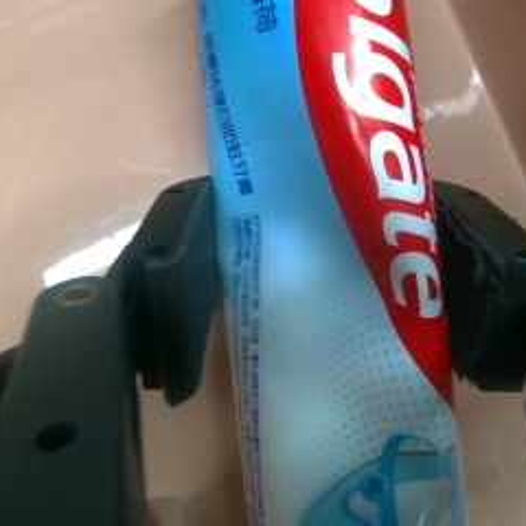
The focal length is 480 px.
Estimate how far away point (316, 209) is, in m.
0.090
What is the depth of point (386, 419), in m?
0.089
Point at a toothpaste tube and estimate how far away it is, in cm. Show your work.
Location: (327, 248)
Edge pixels: (224, 273), (437, 250)
Size in pixels = sqrt((437 - 224)^2 + (273 - 250)^2) = 214 px
True size: about 4.1 cm
Depth = focal length * true size / size in pixels = 480 * 4.1 / 214 = 9.2 cm
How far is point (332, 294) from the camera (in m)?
0.094
